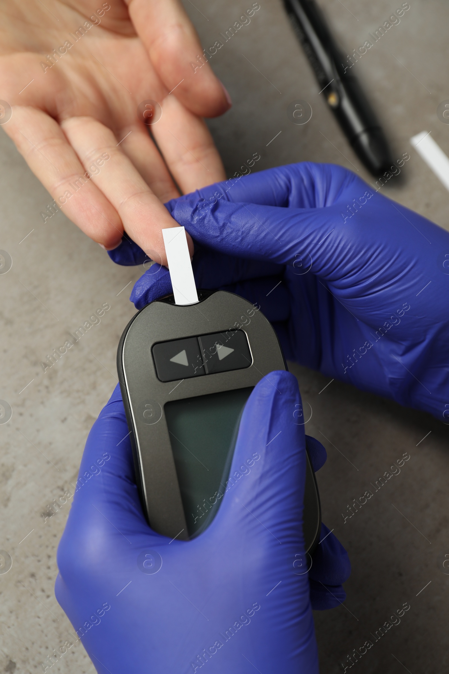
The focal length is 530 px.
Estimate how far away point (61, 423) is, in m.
0.238
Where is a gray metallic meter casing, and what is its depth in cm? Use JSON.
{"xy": [165, 391], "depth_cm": 17.7}
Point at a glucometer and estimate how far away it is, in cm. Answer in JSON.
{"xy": [195, 402], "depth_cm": 17.9}
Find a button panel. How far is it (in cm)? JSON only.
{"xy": [201, 355], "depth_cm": 18.2}
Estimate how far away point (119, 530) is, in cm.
17.2
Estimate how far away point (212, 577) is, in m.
0.169
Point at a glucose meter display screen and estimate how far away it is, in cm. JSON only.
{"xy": [203, 449], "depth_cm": 17.7}
